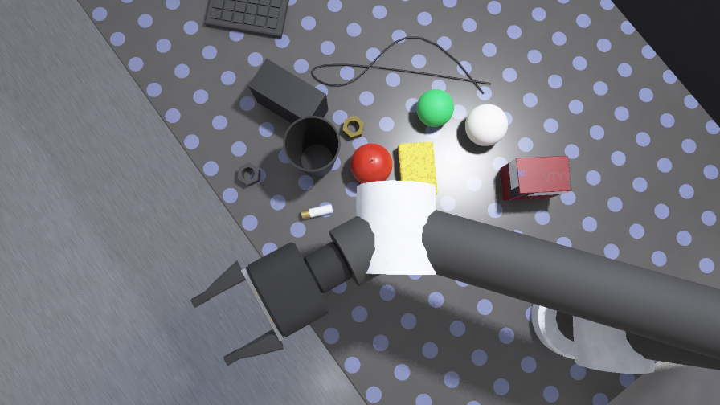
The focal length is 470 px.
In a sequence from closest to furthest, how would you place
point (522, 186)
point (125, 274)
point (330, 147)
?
point (522, 186) → point (330, 147) → point (125, 274)

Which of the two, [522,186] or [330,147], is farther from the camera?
[330,147]

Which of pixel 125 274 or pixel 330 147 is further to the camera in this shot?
pixel 125 274

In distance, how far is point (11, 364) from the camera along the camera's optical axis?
1.468 m

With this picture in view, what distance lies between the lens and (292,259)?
1.642 ft

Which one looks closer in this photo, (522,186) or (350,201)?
(522,186)

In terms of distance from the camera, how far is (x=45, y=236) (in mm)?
1522

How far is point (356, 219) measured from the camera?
0.527m

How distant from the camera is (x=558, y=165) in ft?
2.296

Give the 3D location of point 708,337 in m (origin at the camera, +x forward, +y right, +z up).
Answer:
(0.468, 0.350, -0.135)

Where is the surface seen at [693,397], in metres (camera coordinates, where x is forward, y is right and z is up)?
(0.656, 0.470, -0.274)

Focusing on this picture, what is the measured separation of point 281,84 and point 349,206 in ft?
0.719

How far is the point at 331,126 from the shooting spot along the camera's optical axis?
671 mm

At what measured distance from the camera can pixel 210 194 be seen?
1.552m

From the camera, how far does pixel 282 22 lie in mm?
787

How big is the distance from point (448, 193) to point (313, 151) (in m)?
0.233

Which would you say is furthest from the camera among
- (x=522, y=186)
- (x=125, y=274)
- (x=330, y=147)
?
(x=125, y=274)

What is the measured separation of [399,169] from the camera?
29.81 inches

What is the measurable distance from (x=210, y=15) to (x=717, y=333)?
0.816 meters

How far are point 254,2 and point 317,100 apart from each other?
9.08 inches

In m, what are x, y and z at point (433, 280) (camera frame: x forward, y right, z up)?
(0.749, 0.118, -0.125)

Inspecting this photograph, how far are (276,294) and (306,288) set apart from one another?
0.032 m

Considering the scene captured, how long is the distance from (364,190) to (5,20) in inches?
69.19
